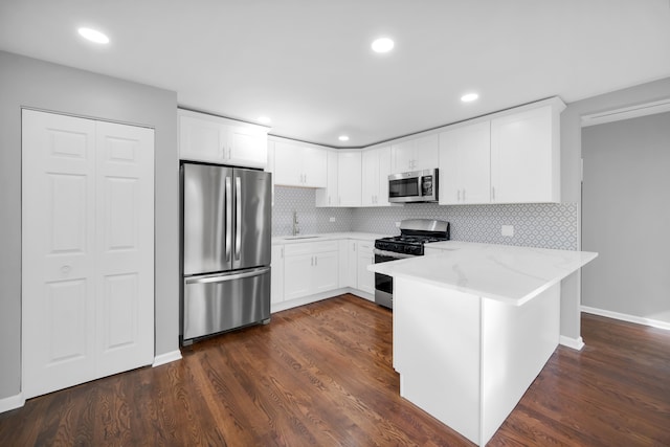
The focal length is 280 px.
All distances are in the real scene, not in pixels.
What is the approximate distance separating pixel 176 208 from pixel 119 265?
632 mm

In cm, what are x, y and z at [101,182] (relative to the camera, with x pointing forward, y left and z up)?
(224, 186, 32)

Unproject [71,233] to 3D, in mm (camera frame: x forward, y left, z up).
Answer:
(2143, 2001, -80)

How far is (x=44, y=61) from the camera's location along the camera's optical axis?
205 cm

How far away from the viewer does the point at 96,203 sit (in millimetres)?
2229

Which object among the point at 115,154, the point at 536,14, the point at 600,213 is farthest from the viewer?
the point at 600,213

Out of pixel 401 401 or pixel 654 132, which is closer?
pixel 401 401

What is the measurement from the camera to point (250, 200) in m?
3.17

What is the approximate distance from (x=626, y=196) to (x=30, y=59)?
584cm

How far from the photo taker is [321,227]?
4.86m

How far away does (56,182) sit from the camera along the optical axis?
2088 millimetres

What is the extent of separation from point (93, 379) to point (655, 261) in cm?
567

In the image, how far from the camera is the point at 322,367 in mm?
2396

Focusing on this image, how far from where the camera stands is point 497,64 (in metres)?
2.10

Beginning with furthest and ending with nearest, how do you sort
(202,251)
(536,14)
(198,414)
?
1. (202,251)
2. (198,414)
3. (536,14)

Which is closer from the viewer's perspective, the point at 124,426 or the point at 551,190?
the point at 124,426

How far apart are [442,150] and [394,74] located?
157 cm

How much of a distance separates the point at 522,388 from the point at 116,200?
342 cm

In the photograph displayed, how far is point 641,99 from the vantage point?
2.43 m

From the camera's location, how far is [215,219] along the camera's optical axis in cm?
289

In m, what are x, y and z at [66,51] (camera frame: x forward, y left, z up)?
(1.94, 1.85, 1.18)

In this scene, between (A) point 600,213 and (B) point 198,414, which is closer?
(B) point 198,414

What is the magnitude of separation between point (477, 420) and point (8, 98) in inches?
143
